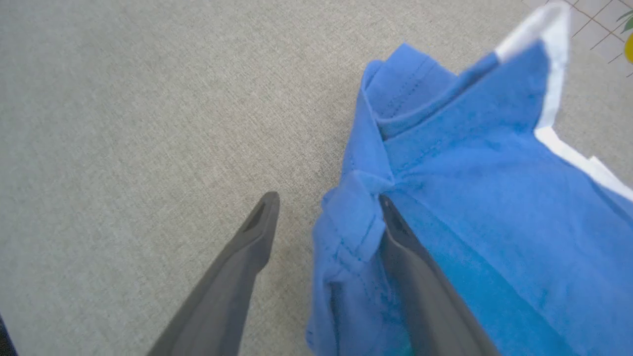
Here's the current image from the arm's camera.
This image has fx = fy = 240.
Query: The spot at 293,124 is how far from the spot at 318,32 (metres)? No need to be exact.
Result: 0.08 m
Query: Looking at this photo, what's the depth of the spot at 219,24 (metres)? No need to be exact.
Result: 0.18 m
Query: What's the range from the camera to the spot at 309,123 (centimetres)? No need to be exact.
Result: 15 cm
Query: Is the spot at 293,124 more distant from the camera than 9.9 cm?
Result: yes
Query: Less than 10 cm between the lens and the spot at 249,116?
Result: no
